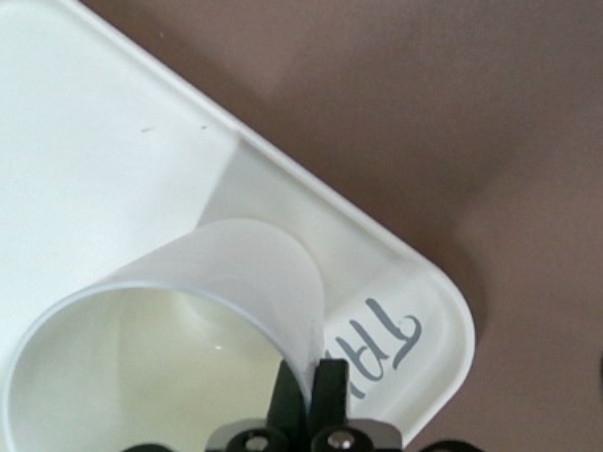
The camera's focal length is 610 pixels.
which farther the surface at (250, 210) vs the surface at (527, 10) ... The surface at (250, 210)
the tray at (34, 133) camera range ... 22.6cm
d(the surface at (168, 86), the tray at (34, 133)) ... 5.4cm
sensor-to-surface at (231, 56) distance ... 20.9cm
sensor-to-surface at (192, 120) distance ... 21.5cm
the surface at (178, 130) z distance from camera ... 21.7cm
